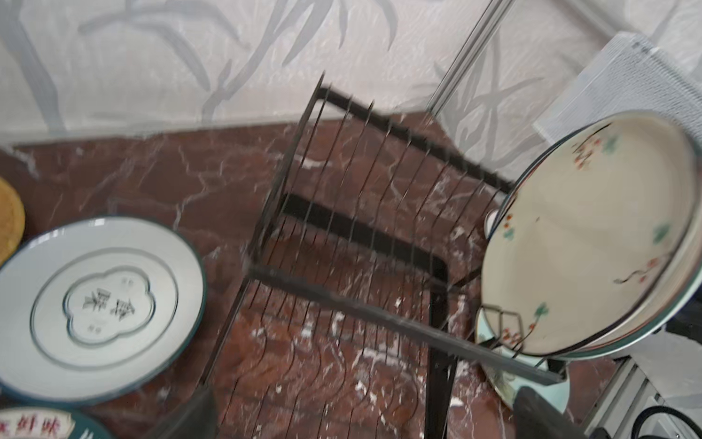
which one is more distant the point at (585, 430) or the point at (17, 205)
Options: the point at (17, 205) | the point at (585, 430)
the point at (585, 430)

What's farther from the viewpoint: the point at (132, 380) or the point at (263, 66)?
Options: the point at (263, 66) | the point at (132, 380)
the point at (263, 66)

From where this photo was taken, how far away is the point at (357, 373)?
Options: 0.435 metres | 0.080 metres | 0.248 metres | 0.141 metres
0.435 metres

